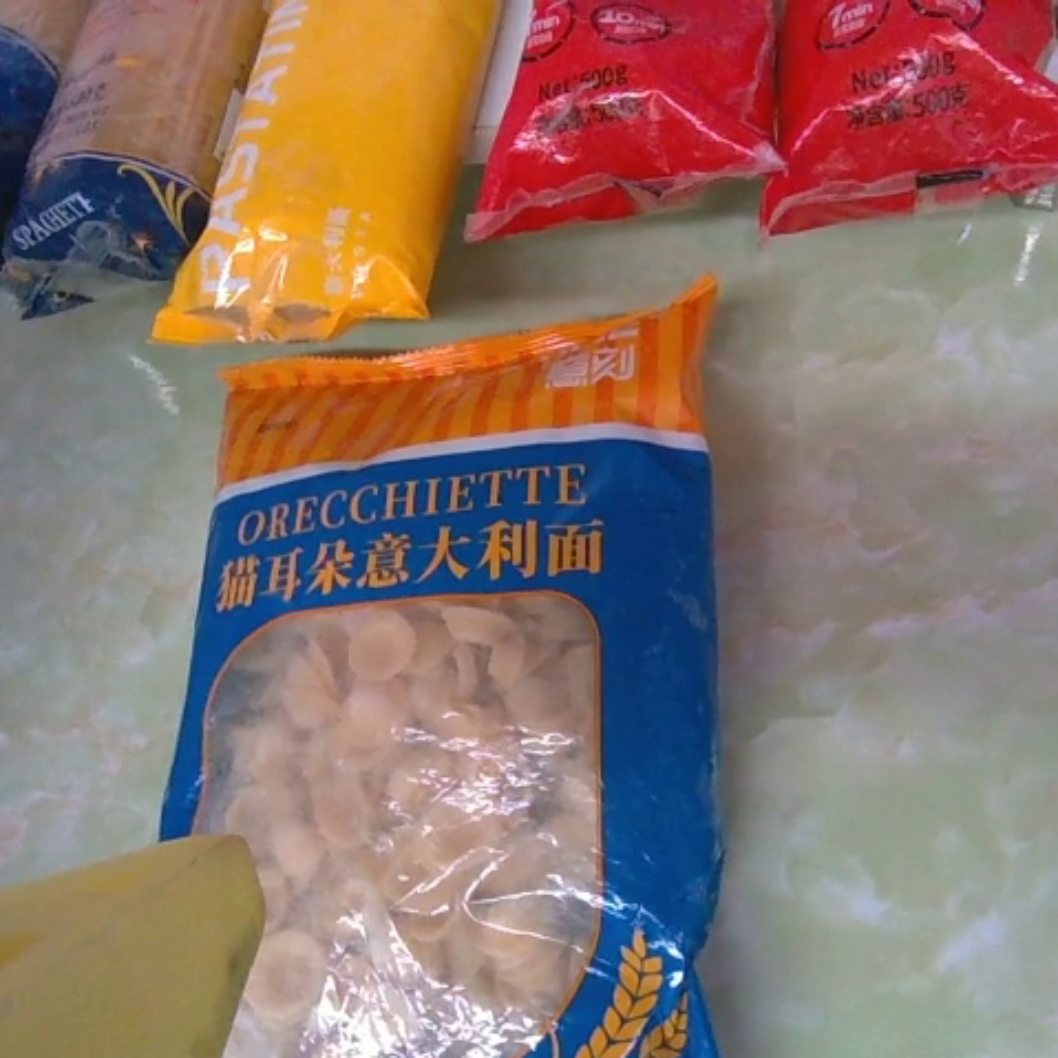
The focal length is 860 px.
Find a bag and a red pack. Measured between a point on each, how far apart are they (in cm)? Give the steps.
Bag: pixel (447, 723), depth ~ 23.1 cm
Red pack: pixel (643, 100), depth ~ 21.2 cm
Difference across the image ~ 16.7 cm
Depth difference = 23.1 - 21.2 = 1.9 cm
Total distance = sqrt(difference across the image**2 + depth difference**2) = sqrt(16.7**2 + 1.9**2) = 16.8 cm
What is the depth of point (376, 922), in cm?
22.2
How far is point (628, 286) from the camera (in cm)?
32.6
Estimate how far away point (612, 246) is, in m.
0.333
